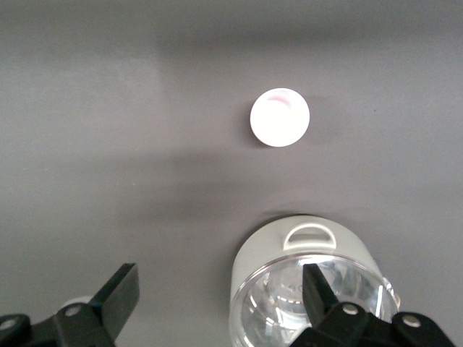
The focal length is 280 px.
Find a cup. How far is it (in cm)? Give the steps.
Location: (279, 116)
Opposite edges: (279, 88), (279, 147)
Apparent span = 147 - 88 = 59 px
Physical span ≈ 8.9 cm
Distance from the camera = focal length * physical span / apparent span = 280 * 8.9 / 59 = 42.2 cm
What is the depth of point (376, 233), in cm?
49.6
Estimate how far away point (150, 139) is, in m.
0.47
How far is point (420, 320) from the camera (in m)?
0.10
